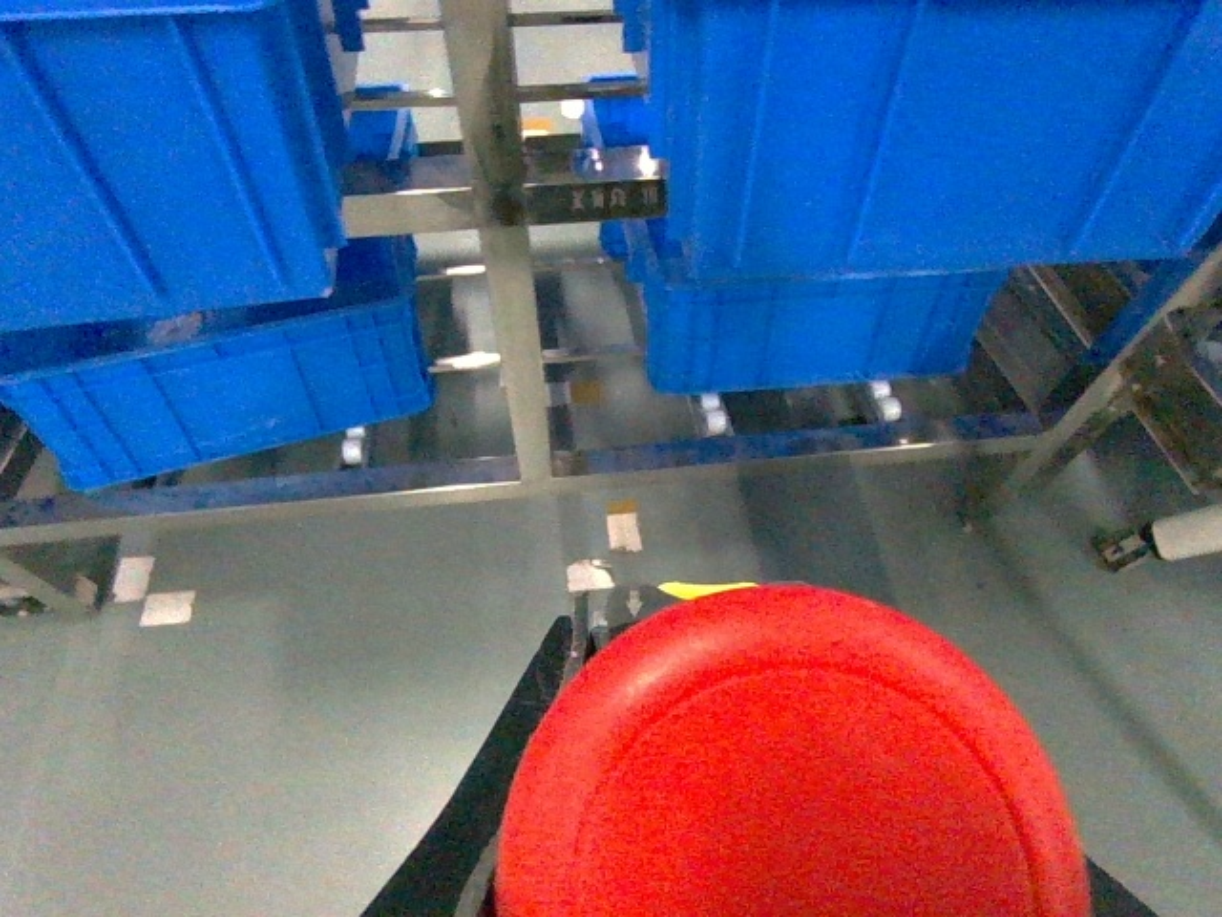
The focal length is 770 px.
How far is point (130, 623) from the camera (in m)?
1.053
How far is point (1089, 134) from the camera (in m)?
0.404
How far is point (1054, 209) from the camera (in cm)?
43.5
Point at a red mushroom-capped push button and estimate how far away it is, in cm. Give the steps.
Pixel: (793, 767)
Edges: (526, 750), (1043, 750)
Size in the image = 1043 - 526 = 517 px
True size ≈ 4.3 cm
Distance from the camera = focal length * true size / size in the image = 770 * 4.3 / 517 = 6.4 cm
